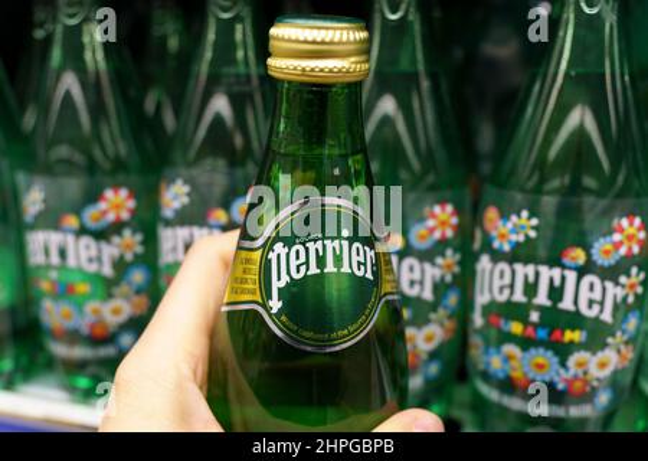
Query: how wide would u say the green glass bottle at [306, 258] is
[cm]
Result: Maybe 5.0cm.
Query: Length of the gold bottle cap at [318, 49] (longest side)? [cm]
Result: Looks like 2.9cm.
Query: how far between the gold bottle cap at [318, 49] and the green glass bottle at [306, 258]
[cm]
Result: ~7.0cm
